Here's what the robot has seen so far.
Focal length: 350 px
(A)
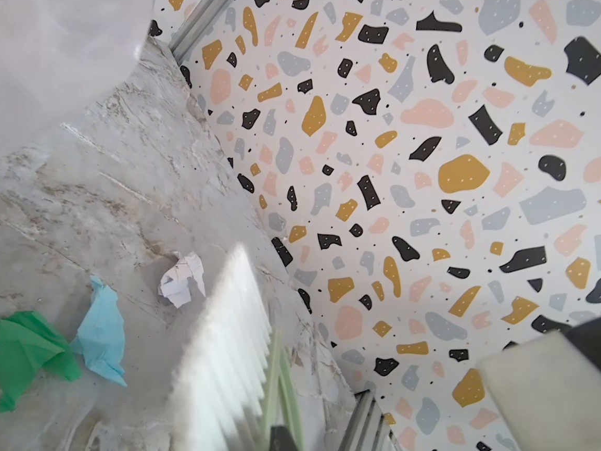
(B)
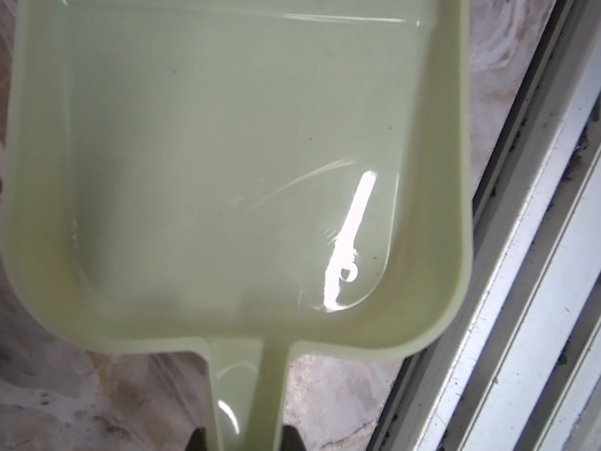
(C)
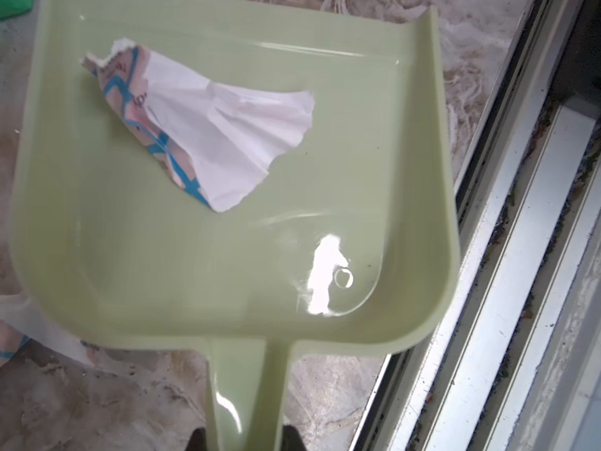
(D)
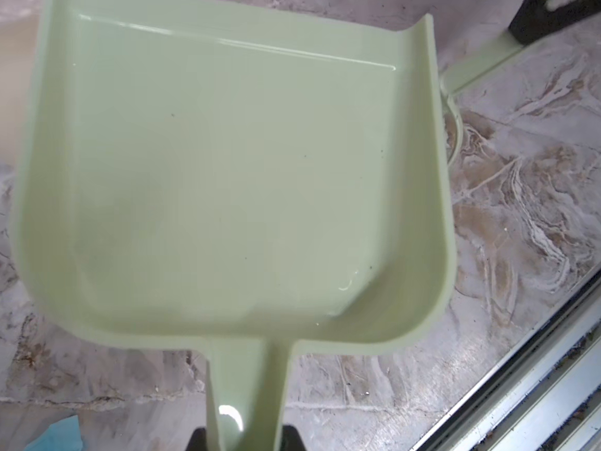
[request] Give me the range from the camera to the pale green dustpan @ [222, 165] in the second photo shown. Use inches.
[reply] 4 in.
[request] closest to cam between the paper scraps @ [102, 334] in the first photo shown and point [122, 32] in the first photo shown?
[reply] Point [122, 32] in the first photo shown.
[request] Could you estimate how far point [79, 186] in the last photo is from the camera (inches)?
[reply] 4 in.
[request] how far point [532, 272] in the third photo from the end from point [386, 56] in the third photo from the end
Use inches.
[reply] 4 in.
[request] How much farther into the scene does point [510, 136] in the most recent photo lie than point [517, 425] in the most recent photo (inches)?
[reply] 3 in.
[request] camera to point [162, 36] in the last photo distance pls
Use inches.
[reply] 5 in.
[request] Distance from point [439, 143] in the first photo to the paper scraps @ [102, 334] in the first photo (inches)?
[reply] 21 in.
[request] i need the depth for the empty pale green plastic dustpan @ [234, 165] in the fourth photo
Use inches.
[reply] 5 in.
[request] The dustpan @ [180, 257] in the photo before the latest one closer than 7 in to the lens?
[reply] Yes.
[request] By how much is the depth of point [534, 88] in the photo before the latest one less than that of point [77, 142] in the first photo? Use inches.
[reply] 5 in.
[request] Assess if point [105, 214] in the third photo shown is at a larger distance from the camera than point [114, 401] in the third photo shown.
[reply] No.
